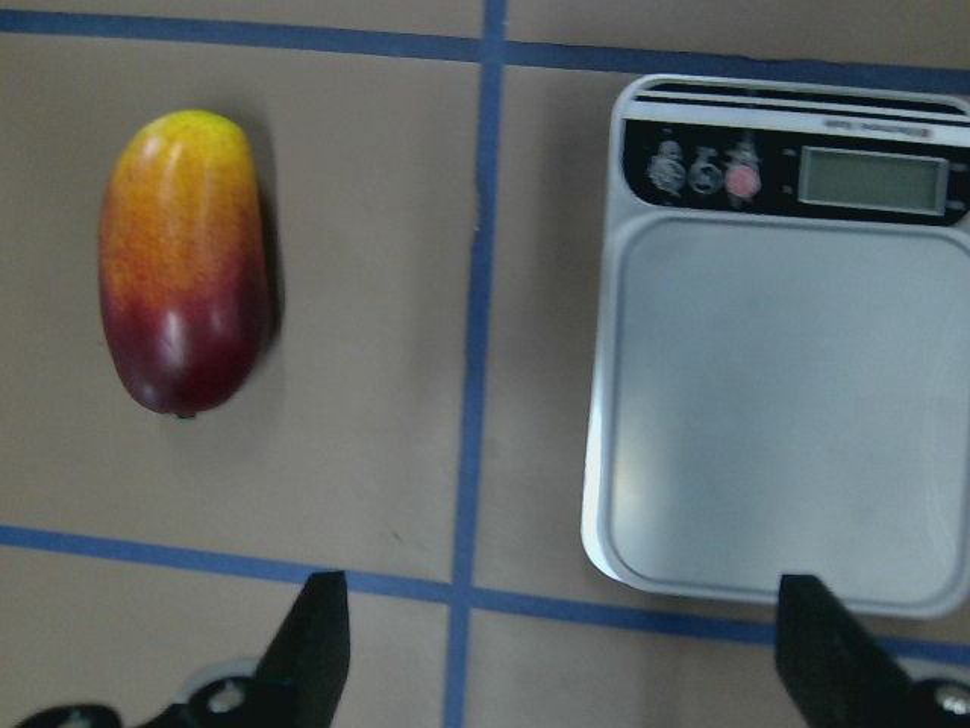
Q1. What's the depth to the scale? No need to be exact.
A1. 11 in.

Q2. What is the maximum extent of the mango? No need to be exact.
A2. Roughly 5 in at its longest.

